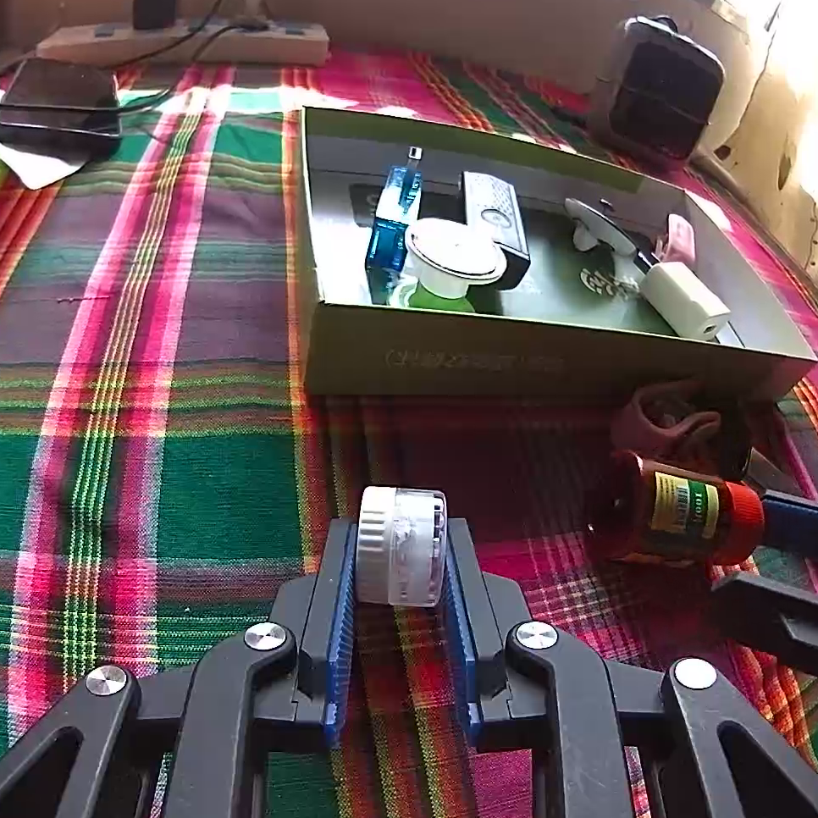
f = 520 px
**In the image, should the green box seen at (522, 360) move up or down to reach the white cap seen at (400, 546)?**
down

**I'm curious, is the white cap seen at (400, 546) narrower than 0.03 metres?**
Yes.

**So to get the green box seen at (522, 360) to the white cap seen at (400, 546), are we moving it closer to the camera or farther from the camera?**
closer

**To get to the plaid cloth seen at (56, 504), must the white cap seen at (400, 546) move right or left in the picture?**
left

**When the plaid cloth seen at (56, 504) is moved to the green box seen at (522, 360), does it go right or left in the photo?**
right

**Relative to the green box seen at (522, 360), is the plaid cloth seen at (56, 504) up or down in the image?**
down

